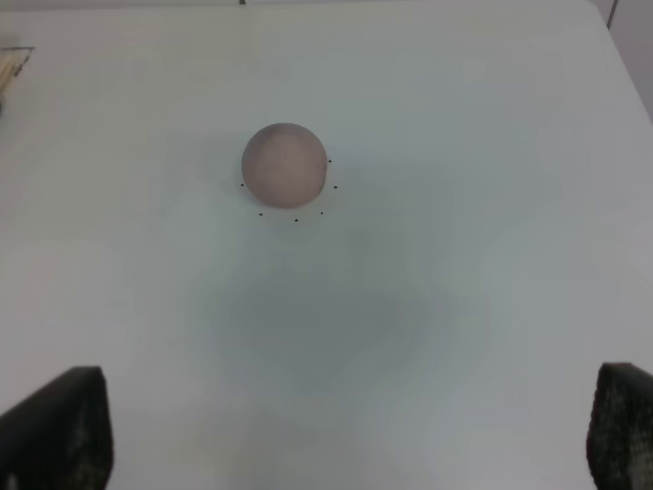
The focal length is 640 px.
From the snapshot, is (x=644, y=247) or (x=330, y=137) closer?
(x=644, y=247)

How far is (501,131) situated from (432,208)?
4.40 inches

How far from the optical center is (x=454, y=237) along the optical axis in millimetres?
468

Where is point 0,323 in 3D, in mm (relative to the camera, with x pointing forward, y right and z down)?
(422, -212, 51)

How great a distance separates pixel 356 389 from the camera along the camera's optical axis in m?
0.387

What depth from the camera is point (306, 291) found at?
1.433 ft

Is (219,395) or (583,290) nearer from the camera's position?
(219,395)

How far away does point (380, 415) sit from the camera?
0.376 m

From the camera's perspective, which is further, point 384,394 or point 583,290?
point 583,290

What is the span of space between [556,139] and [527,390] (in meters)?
0.243

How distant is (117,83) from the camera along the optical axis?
596mm

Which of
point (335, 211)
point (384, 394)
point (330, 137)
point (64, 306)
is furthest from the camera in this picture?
point (330, 137)

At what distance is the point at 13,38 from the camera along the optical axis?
64.8 cm

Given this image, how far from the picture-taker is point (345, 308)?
427 mm

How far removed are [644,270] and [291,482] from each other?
0.917ft

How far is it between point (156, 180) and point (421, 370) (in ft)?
0.852

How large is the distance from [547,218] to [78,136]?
38.7 centimetres

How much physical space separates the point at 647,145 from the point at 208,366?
1.299ft

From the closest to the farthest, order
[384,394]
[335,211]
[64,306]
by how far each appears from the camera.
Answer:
[384,394]
[64,306]
[335,211]

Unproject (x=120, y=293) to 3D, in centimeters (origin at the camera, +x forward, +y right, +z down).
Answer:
(43.8, -14.0, 3.3)

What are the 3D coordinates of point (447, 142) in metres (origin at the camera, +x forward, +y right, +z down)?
(0.538, 0.101, -0.086)

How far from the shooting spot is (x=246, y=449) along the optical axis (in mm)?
364

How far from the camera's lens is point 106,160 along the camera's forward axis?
1.730 ft
